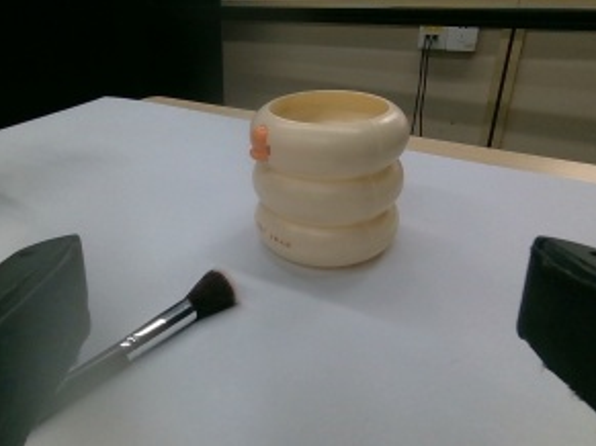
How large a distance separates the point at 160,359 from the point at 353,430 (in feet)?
0.34

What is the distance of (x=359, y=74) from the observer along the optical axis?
1.60m

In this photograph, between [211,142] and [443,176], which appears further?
[211,142]

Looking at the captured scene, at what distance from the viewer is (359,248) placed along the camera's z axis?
29.2 cm

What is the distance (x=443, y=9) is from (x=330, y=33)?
1.948 feet

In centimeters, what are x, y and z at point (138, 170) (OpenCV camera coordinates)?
(-16.6, -5.4, 44.9)

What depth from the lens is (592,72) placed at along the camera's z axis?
4.297ft

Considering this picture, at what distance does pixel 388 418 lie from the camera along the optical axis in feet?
0.67

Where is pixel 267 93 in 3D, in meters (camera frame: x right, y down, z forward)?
(-0.129, -0.534, 1.815)

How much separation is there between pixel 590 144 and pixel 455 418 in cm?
146.1

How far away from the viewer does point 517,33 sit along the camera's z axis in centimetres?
134.2

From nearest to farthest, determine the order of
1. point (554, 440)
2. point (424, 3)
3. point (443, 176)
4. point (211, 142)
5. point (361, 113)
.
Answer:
point (554, 440)
point (361, 113)
point (443, 176)
point (211, 142)
point (424, 3)

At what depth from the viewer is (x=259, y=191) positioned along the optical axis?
0.29 metres

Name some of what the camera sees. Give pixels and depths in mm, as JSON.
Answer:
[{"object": "silver ferrule", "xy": [173, 320], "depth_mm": 245}]

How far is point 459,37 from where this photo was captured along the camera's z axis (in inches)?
54.79

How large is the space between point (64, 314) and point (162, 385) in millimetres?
159

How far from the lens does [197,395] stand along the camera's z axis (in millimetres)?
213

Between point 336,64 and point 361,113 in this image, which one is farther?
point 336,64
